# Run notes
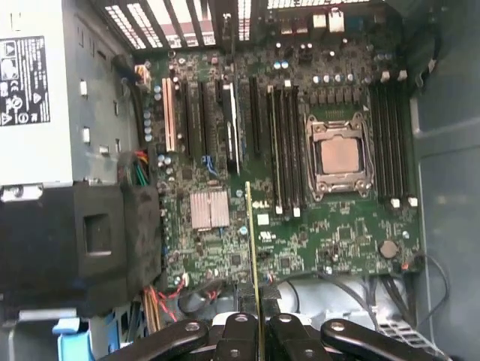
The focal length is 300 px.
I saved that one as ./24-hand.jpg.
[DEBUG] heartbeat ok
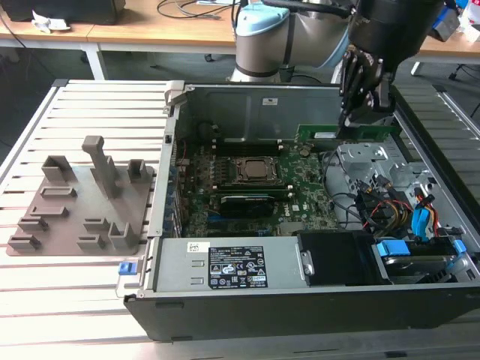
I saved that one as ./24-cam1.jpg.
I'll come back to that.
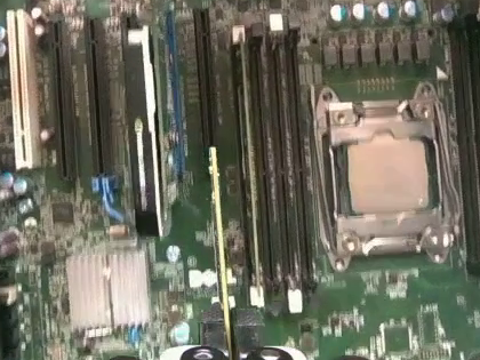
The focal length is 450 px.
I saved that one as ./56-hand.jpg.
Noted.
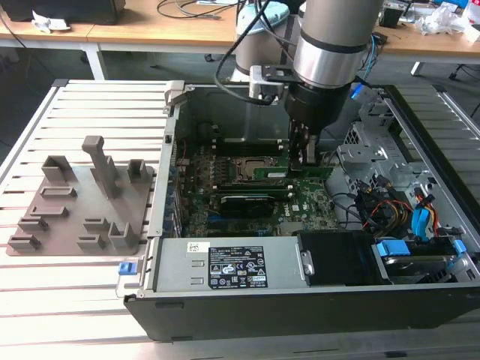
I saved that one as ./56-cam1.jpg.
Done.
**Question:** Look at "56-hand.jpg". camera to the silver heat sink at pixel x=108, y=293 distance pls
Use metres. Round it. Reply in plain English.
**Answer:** The silver heat sink at pixel x=108, y=293 sits 0.25 meters from the camera.

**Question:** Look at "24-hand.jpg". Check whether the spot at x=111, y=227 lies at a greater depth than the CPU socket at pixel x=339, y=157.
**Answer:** no

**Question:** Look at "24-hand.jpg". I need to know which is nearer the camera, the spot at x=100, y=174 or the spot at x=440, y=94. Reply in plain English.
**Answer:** Of the spot at x=100, y=174 and the spot at x=440, y=94, nearest the camera position is the spot at x=100, y=174.

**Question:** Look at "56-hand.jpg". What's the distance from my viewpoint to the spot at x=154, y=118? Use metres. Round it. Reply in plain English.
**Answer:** The distance from the camera to the spot at x=154, y=118 is 0.18 meters.

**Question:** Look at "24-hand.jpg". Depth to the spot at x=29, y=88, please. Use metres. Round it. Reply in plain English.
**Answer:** Relative to the camera, the spot at x=29, y=88 sits at a depth of 0.22 meters.

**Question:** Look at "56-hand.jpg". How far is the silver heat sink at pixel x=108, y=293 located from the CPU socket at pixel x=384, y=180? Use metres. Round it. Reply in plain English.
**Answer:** The actual distance between the silver heat sink at pixel x=108, y=293 and the CPU socket at pixel x=384, y=180 is close to 0.16 meters.

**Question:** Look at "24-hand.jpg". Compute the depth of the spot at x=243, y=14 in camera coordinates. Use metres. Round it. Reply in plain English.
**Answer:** The depth of the spot at x=243, y=14 is 0.30 meters.

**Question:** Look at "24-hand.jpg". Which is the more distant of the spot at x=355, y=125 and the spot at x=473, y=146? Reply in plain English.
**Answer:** Of the two, the spot at x=355, y=125 and the spot at x=473, y=146, the farther is the spot at x=355, y=125.

